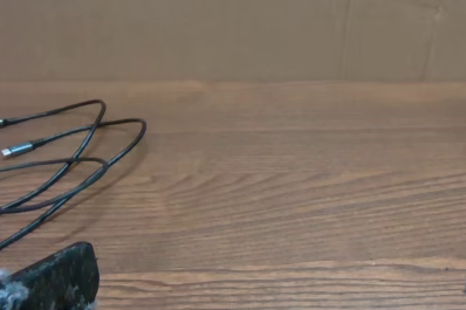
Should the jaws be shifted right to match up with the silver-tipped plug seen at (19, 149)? no
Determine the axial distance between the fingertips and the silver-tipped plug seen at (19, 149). around 296 mm
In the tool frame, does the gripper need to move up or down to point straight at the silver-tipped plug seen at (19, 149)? down
